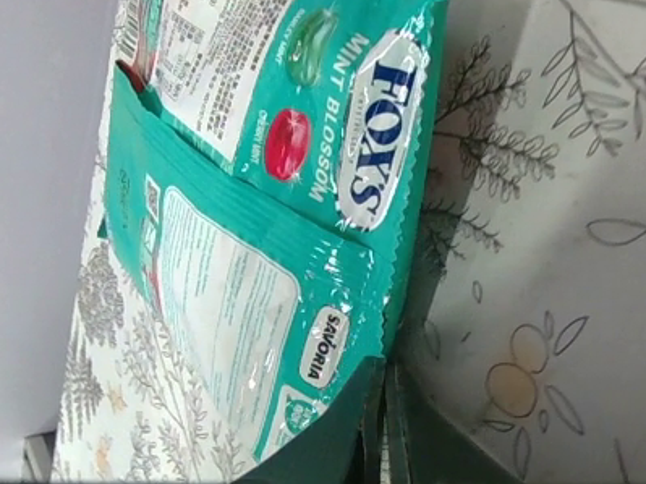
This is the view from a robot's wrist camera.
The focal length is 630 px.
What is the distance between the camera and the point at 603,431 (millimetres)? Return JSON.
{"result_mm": 107}
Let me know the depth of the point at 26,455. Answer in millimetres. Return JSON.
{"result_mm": 466}
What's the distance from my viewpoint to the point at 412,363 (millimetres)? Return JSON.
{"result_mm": 147}
